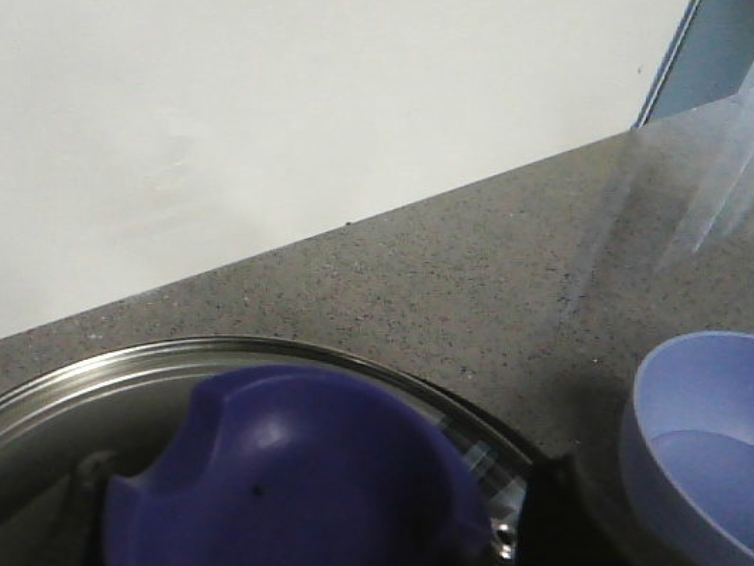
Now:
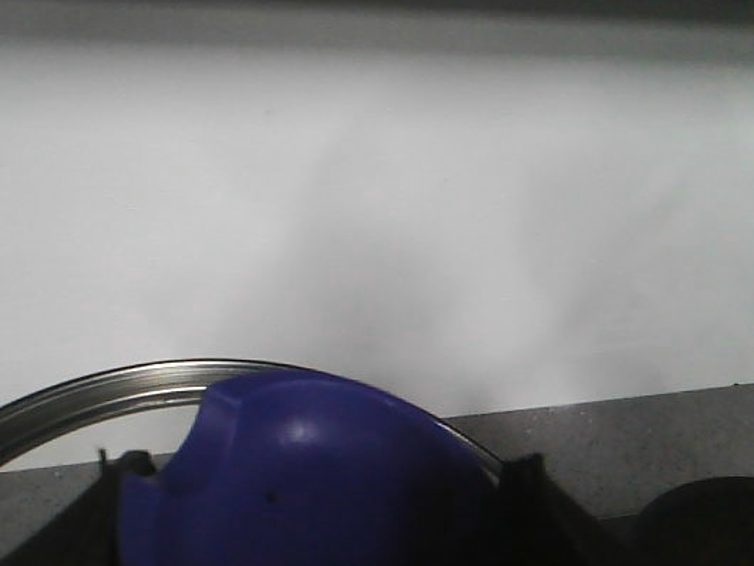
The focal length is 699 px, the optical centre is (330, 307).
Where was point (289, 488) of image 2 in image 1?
moved
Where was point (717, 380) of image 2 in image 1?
[324, 223]
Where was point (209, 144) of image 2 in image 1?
out of view
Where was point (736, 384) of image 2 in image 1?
[348, 224]
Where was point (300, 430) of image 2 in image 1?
moved
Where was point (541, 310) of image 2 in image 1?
[41, 176]
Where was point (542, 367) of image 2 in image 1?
[87, 252]
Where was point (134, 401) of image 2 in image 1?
moved
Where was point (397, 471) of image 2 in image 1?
moved
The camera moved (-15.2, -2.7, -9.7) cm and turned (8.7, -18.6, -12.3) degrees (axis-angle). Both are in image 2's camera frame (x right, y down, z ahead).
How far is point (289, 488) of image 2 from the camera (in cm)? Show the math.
In image 1: it moved, so can't triangulate
Depth by eye: about 11.6 cm
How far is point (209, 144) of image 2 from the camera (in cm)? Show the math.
In image 1: out of view, so can't triangulate
Depth by eye: about 33.9 cm
